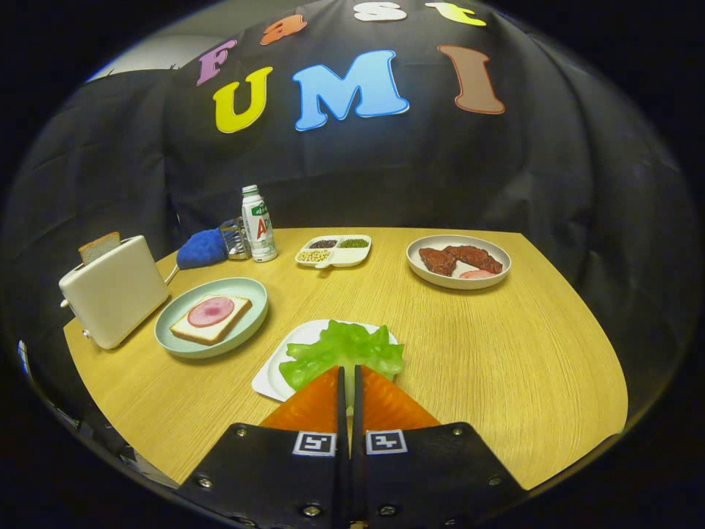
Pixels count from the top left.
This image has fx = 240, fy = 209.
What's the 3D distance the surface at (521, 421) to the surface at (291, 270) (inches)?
19.3 in

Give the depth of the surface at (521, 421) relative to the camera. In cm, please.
13.0 cm

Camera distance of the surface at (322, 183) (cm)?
67.3 cm

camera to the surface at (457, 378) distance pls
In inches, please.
8.0 in

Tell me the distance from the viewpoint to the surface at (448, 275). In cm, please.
37.6 cm

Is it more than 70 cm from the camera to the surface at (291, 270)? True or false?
false

